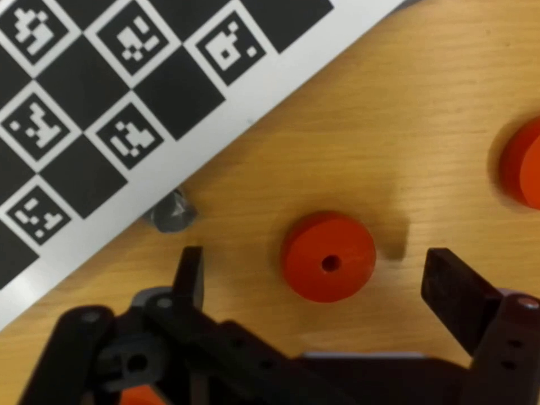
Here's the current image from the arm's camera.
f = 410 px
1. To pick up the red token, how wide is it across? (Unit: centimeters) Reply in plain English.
The width of the red token is 3.7 centimetres.
